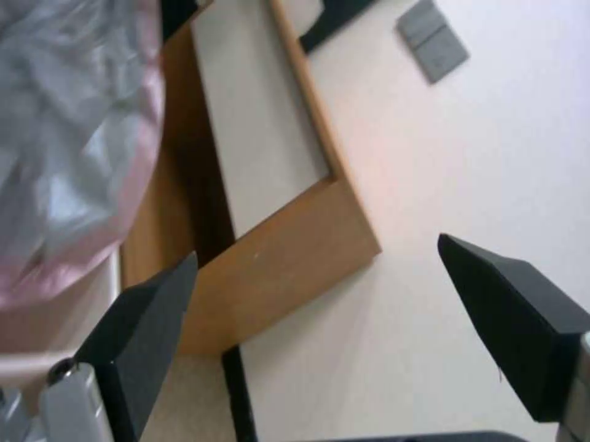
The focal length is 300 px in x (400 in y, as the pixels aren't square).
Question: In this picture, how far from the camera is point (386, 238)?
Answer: Looks like 65.6 centimeters.

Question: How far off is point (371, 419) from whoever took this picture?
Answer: Maybe 58.1 centimeters.

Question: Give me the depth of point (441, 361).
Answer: It's 55.4 centimeters away.

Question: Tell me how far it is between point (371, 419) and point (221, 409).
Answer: Close to 33.9 centimeters.

